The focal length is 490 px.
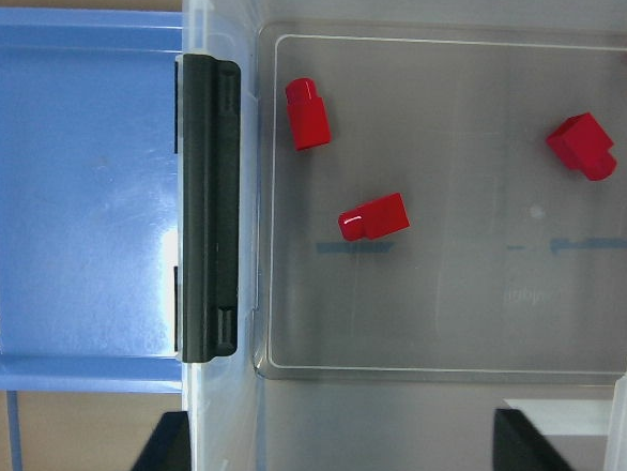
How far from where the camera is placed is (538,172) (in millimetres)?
465

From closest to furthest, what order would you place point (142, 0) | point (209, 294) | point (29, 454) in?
1. point (209, 294)
2. point (142, 0)
3. point (29, 454)

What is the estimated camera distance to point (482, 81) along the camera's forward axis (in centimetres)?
45.5

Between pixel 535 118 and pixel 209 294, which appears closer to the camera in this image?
pixel 209 294

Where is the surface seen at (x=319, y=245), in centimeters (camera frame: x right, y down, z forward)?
(0.6, 1.0, 46.6)

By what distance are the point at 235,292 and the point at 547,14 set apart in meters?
0.38

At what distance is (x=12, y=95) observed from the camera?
0.45 metres

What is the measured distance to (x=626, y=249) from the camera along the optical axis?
1.558 ft

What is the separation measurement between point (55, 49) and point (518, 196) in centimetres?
44.5

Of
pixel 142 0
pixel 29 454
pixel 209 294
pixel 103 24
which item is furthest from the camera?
pixel 29 454

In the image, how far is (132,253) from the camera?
1.521 ft

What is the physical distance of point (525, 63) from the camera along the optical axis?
45.5 centimetres

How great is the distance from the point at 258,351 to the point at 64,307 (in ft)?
0.62

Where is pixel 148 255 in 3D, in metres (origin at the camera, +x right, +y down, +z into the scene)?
(-0.156, 0.019, 0.464)

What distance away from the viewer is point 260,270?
0.47 m

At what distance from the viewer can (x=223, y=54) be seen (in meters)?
0.31

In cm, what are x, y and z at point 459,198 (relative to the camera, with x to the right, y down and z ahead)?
(13.7, -3.5, 46.6)

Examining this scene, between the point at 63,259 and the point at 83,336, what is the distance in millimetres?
76

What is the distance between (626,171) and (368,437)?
1.157 ft

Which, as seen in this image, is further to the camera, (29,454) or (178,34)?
(29,454)

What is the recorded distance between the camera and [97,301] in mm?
467

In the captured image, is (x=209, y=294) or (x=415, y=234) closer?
(x=209, y=294)

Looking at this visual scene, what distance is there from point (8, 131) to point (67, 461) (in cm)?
32.2
